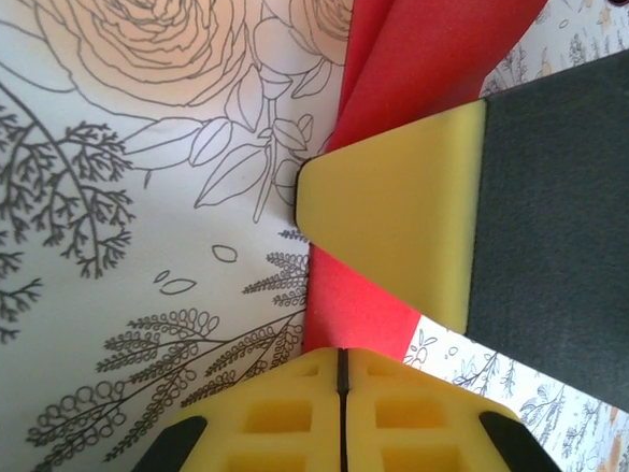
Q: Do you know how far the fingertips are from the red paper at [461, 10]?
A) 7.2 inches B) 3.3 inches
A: B
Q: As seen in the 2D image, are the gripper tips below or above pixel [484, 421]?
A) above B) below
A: A
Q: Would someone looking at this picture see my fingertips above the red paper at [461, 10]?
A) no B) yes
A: A
